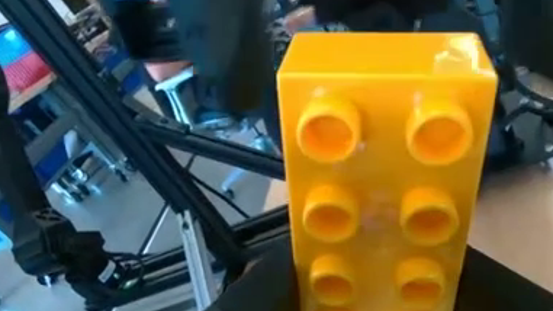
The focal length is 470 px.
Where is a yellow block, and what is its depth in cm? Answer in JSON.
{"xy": [386, 199], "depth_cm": 7.8}
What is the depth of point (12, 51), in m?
3.216
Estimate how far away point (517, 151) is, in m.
0.485
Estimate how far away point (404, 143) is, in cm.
7.2
